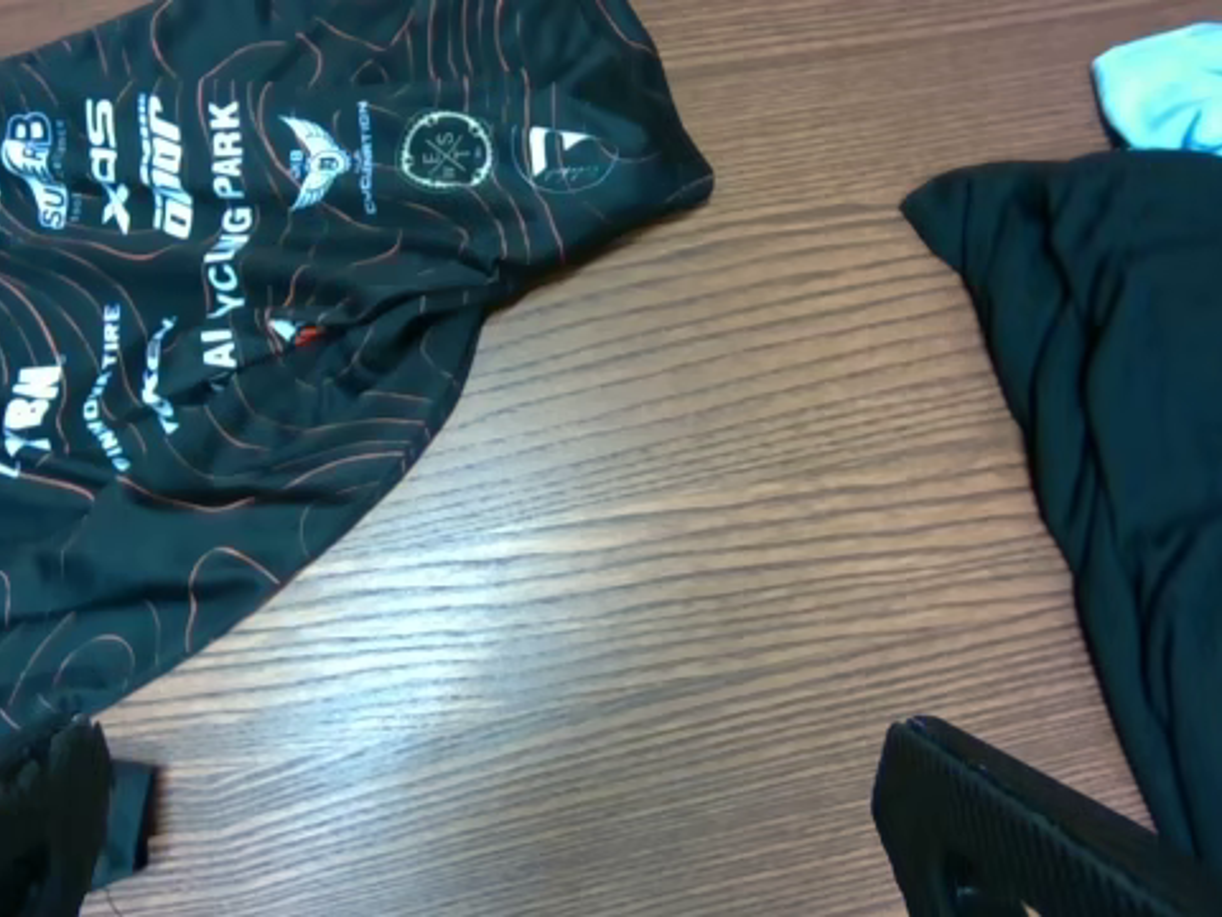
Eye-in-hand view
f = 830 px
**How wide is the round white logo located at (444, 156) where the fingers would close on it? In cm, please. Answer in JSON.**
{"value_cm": 4.0}

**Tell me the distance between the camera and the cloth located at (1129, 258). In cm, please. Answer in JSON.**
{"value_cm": 32.6}

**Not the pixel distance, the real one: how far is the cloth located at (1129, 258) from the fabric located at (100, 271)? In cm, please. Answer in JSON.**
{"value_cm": 42.2}

